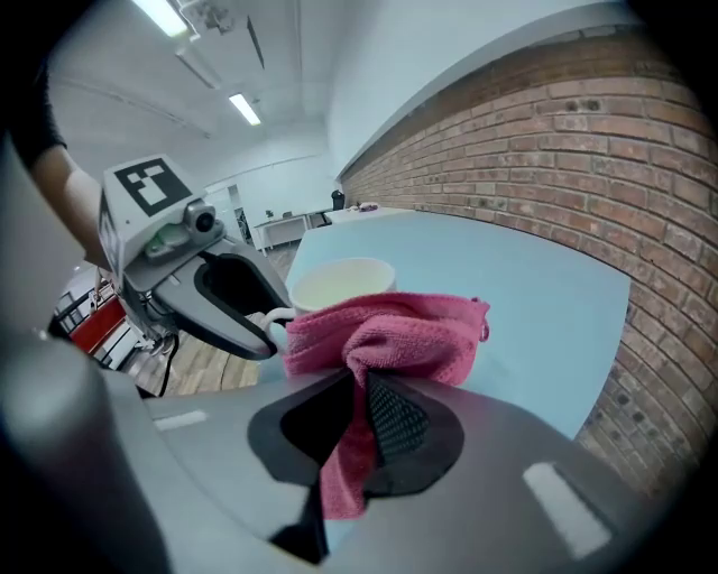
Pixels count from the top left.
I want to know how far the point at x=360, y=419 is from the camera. about 9.9 cm
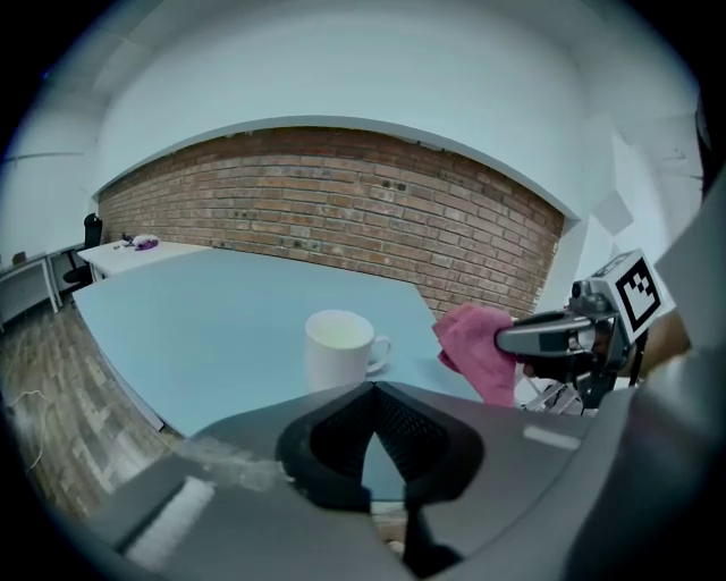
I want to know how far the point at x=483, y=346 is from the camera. about 17.3 cm
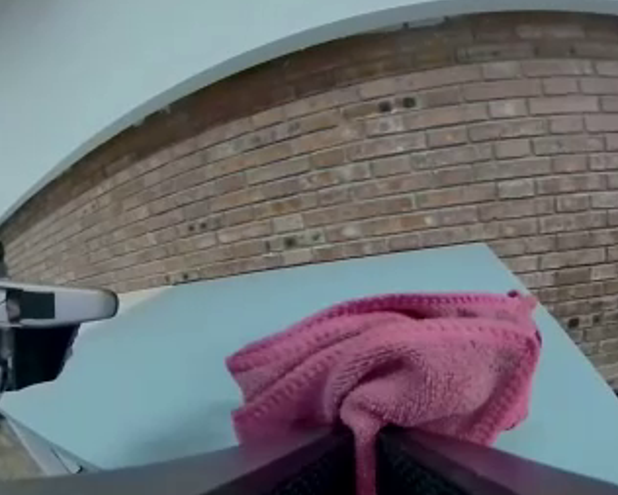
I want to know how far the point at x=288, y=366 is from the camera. about 10.2 cm
